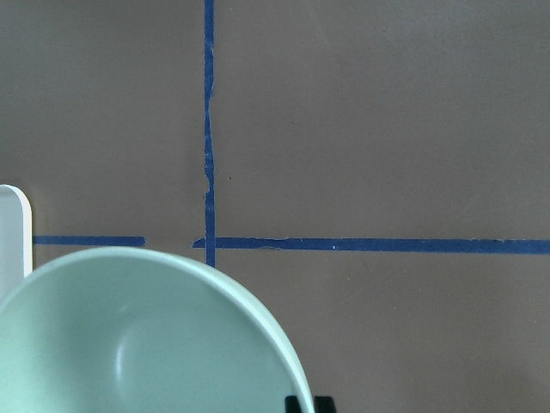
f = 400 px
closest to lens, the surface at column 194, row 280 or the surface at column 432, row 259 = surface at column 194, row 280
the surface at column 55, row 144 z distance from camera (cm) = 43
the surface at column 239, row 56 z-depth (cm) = 35
